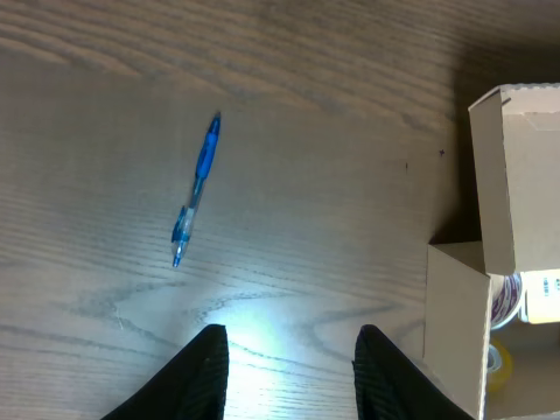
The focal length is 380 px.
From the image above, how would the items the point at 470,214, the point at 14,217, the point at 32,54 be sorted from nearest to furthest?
the point at 32,54 < the point at 14,217 < the point at 470,214

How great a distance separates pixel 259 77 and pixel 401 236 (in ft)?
0.684

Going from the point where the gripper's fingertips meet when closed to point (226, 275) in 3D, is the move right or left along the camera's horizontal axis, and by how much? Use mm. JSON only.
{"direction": "left", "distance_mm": 53}

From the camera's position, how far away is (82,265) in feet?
1.160

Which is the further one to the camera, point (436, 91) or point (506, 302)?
point (506, 302)

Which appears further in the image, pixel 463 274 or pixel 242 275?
pixel 242 275

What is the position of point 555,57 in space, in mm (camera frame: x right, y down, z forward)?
(275, -152, 368)

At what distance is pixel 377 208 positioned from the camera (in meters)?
0.376

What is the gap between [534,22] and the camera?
1.181ft

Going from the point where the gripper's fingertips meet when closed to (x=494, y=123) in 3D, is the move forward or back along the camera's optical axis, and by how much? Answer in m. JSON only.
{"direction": "forward", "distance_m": 0.185}

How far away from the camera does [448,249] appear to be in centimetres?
36.8

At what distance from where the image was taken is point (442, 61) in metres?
0.357

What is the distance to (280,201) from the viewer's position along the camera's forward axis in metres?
0.364

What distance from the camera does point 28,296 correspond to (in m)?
0.354

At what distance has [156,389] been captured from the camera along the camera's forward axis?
0.063 metres

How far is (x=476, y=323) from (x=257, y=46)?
304 millimetres

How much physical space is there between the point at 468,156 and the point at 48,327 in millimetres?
442

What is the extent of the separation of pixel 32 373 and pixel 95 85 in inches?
11.00

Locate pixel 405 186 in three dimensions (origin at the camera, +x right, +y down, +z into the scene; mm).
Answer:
(125, -24, 375)

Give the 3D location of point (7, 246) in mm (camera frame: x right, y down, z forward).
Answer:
(-245, 33, 343)

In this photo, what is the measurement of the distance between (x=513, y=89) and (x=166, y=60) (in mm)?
278

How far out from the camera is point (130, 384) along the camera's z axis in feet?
1.245

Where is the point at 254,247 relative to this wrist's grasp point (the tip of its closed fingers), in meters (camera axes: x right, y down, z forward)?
(-0.025, 0.003, 0.274)

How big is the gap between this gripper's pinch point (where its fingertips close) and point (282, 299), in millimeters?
292

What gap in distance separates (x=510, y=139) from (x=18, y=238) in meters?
0.437

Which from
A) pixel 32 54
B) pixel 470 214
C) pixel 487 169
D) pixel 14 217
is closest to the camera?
pixel 487 169

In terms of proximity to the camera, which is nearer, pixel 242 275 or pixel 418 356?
pixel 242 275
